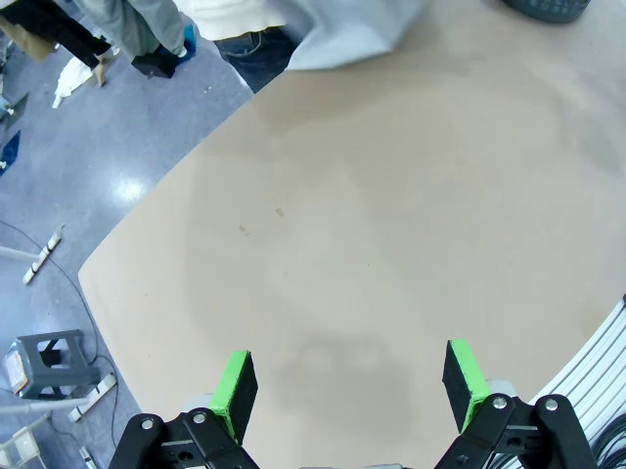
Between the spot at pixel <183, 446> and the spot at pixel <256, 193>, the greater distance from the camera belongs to the spot at pixel <256, 193>.
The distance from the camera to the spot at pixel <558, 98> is 40cm.
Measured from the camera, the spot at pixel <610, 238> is 35cm away.
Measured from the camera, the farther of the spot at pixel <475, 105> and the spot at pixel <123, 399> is the spot at pixel <123, 399>.
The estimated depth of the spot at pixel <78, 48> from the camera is 163cm.
